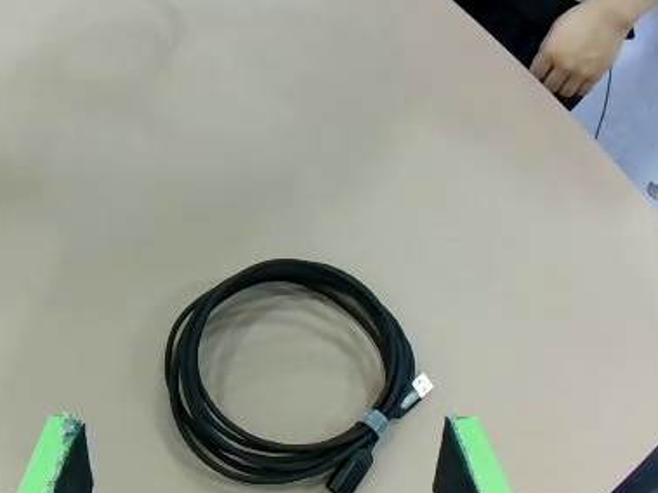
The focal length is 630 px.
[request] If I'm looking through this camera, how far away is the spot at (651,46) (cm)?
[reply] 239.1 cm
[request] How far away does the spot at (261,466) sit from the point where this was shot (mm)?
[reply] 347 mm
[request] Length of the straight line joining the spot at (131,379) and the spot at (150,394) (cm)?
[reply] 1.6 cm
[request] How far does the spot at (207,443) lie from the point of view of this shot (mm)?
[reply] 349 mm
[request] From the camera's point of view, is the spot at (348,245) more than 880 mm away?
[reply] no
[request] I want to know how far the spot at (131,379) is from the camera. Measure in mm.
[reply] 374 mm
